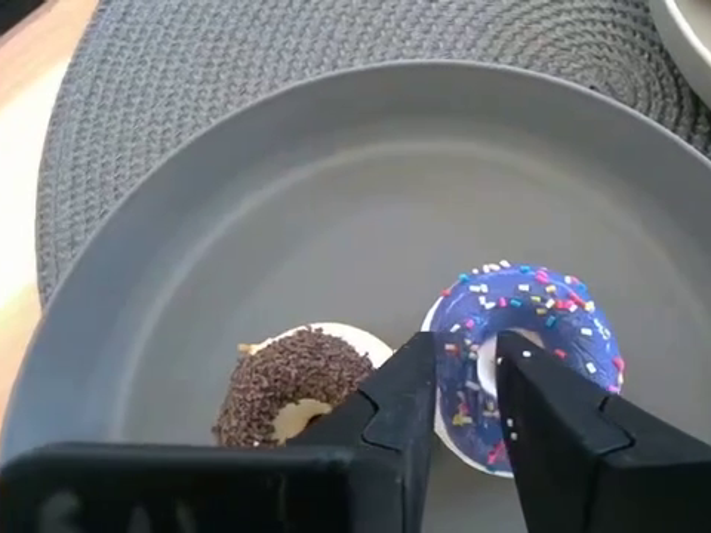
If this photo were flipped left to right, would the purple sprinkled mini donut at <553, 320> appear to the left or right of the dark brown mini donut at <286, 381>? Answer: left
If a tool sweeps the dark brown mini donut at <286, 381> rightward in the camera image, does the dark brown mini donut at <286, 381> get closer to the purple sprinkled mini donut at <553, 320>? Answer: yes
